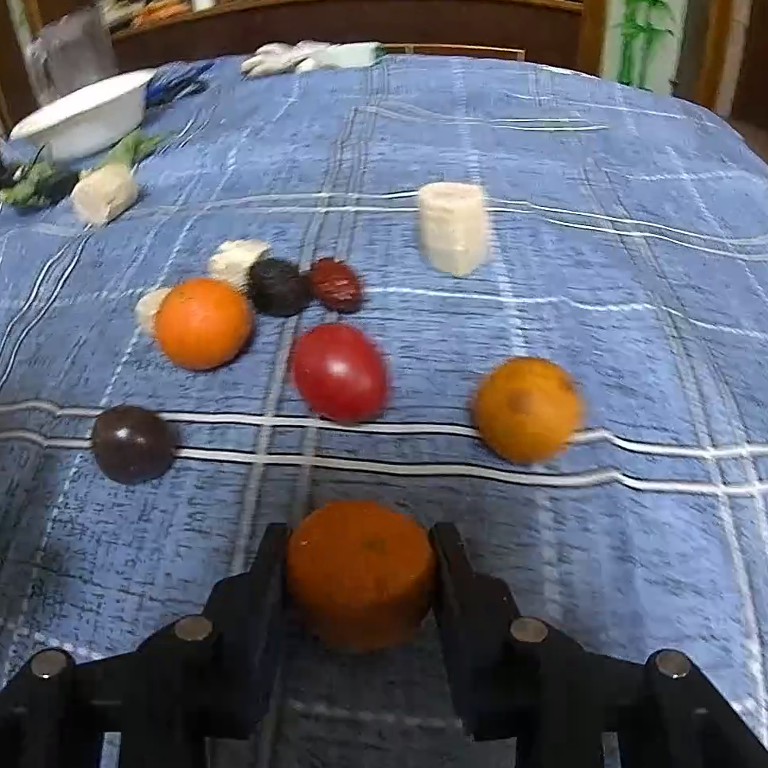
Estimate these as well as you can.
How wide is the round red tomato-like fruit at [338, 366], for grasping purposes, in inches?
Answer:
1.0 in
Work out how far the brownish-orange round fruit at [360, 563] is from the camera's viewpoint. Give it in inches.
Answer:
3.7 in
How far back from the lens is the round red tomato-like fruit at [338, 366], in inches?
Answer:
5.2 in
